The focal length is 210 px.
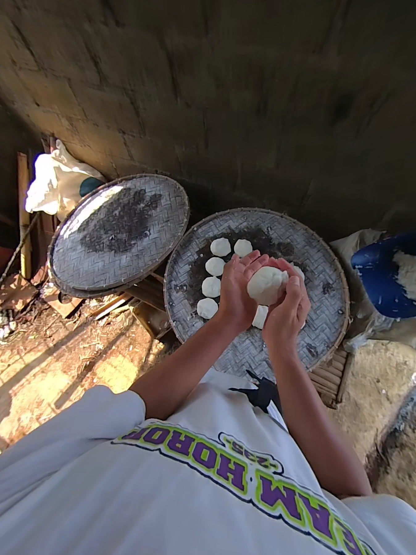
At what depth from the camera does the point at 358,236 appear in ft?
2.907

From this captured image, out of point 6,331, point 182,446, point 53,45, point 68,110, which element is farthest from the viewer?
point 6,331

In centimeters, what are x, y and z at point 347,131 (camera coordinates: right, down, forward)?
(44.4, -46.4, 65.4)

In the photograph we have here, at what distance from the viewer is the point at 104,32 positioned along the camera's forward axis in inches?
25.81

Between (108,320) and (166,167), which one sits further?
(108,320)

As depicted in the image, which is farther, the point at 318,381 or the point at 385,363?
the point at 385,363

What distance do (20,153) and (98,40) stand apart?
1053mm

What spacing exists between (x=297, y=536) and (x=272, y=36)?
3.001 feet

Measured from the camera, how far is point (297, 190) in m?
0.908

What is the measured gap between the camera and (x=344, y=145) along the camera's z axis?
69.4cm

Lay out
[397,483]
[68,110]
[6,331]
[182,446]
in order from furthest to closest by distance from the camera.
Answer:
1. [6,331]
2. [397,483]
3. [68,110]
4. [182,446]

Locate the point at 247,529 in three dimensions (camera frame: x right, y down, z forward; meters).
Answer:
(0.029, 0.182, 0.149)

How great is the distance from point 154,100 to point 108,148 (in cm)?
48.8

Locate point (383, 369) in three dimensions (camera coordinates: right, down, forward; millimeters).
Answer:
(1131, 589, 1323)

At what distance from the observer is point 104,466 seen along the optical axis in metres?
0.172

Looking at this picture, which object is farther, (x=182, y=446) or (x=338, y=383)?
(x=338, y=383)

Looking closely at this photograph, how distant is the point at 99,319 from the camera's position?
4.920ft

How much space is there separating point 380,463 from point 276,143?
1850 millimetres

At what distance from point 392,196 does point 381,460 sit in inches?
59.80

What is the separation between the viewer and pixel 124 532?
13.3 cm

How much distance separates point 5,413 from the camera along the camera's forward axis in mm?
1314

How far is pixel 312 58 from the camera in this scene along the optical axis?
54.3 centimetres

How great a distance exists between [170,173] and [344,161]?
2.703 ft
